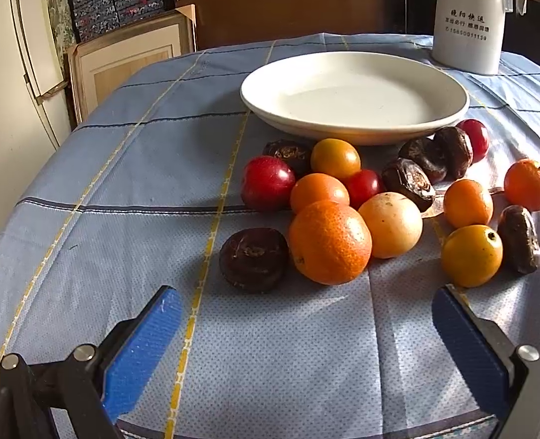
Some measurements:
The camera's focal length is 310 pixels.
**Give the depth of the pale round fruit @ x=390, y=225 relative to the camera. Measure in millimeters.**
163

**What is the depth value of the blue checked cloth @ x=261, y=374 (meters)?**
0.140

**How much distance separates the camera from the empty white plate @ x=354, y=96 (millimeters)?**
337

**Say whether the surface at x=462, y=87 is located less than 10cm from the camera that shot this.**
No.

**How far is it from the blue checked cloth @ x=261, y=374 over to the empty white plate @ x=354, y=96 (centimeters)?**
31.8

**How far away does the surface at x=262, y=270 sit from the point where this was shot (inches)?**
6.6

